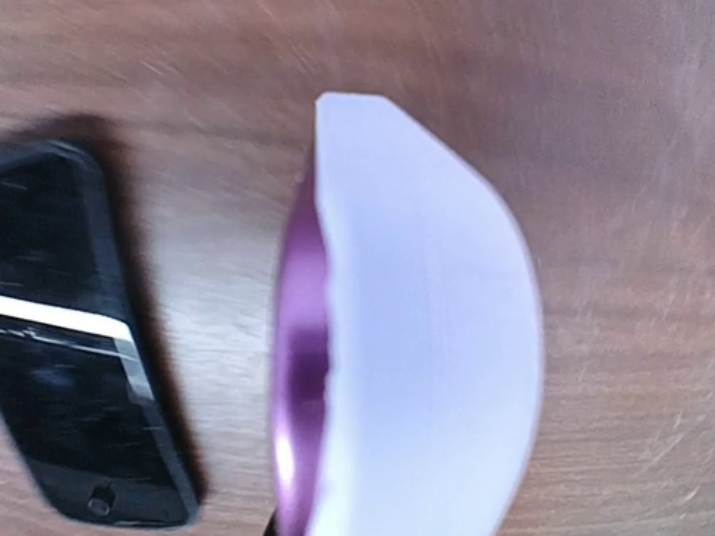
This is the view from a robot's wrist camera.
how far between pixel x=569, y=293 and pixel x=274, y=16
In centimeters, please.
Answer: 12.6
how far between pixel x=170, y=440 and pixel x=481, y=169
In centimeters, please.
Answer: 13.6
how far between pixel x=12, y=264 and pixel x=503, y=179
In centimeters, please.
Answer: 15.8
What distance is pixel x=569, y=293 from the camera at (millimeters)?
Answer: 156
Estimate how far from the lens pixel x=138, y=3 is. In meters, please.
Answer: 0.121
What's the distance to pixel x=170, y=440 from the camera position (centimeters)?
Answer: 15.9
